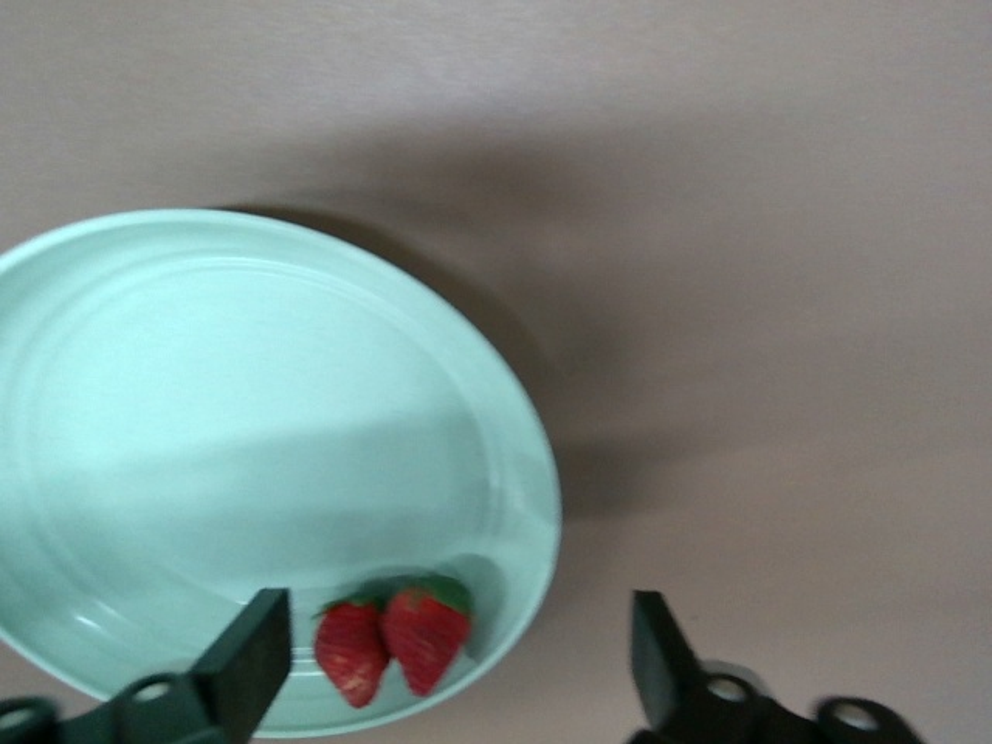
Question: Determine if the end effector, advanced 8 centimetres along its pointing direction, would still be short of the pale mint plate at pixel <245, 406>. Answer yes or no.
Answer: no

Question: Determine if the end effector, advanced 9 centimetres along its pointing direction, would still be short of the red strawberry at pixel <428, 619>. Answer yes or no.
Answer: no

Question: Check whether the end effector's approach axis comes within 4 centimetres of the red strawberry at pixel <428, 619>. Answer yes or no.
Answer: yes

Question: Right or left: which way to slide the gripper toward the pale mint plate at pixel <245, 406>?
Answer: Left, no doubt.

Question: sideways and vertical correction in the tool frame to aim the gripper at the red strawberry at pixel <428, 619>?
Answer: To line the gripper up with the red strawberry at pixel <428, 619> in its own frame, it should move 1.4 centimetres to the left and 2.2 centimetres down.

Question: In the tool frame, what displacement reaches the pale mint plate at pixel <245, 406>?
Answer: The gripper should go 7.3 centimetres to the left, 5.0 centimetres up and 3.5 centimetres forward.

